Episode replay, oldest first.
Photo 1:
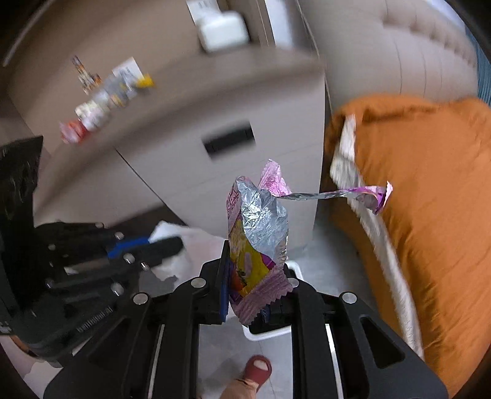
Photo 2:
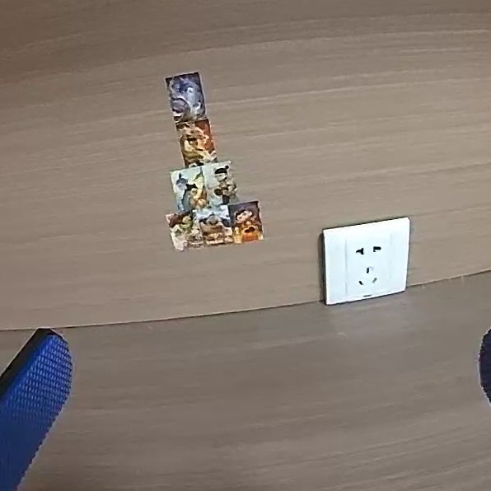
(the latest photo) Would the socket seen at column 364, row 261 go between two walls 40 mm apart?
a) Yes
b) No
b)
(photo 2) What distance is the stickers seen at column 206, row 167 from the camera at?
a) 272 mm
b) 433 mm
b)
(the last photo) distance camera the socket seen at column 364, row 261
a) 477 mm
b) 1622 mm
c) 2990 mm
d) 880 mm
a)
